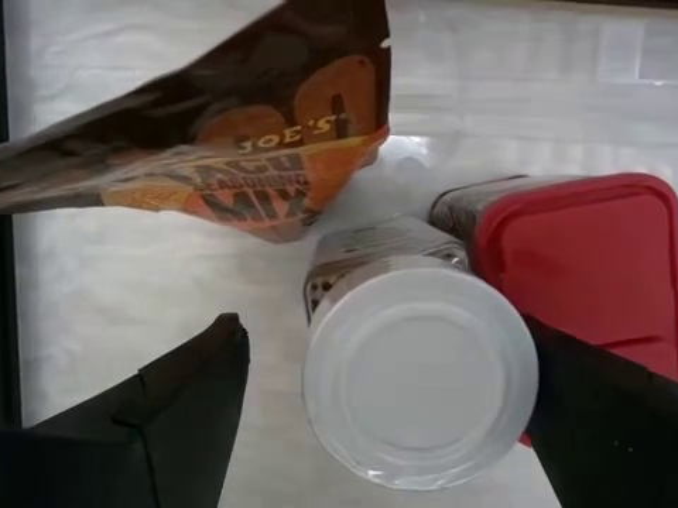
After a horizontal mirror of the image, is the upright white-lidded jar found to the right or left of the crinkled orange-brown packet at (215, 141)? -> left
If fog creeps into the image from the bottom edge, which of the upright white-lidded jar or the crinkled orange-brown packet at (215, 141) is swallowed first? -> the upright white-lidded jar
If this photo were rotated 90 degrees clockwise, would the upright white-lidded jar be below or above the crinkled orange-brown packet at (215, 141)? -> below
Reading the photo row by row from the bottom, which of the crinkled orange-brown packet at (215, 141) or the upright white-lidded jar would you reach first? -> the upright white-lidded jar
